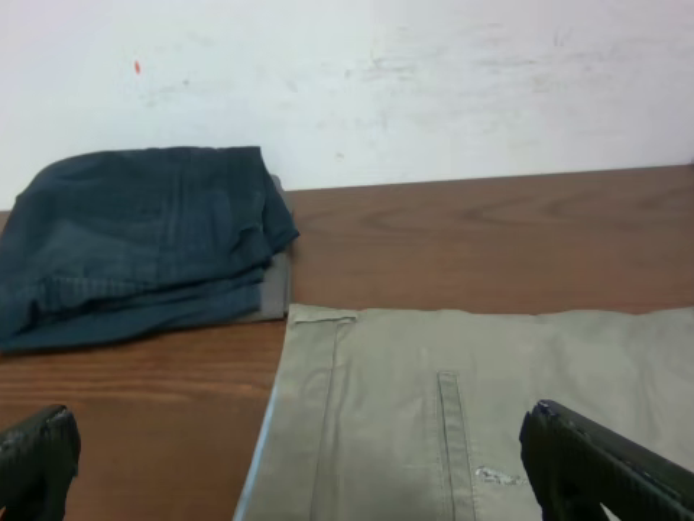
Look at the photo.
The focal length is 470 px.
Operator: Does the end effector need a leftward or rightward shift to align with the grey garment at (276, 277)?
Robot: left
Operator: Is the cloth at (148, 230) still farther away than 0.2 m along the line the tool tip is pointing? Write 1 for yes and 0 for no.
Robot: 1
Operator: Which side of the fingers is the cloth at (148, 230) on, and how far over in m? Digits only. Positive means right.
Robot: -0.139
Operator: From where this photo was taken, how far away is the grey garment at (276, 277) in m? Digits only.
Robot: 0.412
